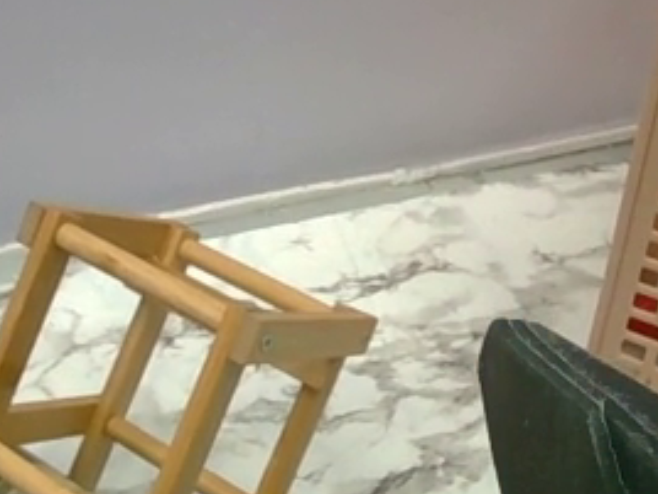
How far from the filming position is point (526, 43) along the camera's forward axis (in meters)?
0.804

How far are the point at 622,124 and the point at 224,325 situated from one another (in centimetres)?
55.3

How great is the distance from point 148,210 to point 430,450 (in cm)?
29.5

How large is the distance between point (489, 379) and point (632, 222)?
0.462 metres

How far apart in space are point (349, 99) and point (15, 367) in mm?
388

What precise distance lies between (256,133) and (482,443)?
282 millimetres

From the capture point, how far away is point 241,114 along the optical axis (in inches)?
30.60

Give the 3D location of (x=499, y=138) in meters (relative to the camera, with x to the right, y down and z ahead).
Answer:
(0.134, -0.087, 0.863)

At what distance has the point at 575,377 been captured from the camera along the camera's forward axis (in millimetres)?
120

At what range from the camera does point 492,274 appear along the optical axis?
0.765m

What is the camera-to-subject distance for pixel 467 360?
712 mm

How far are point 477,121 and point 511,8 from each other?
0.331ft

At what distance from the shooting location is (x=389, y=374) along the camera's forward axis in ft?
2.307

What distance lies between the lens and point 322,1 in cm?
72.9

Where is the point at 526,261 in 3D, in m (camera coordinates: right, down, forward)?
(0.139, 0.010, 0.776)

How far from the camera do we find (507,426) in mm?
143

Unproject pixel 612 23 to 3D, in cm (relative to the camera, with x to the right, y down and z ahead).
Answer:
(21.1, -16.8, 81.5)

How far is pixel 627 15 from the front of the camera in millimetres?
814
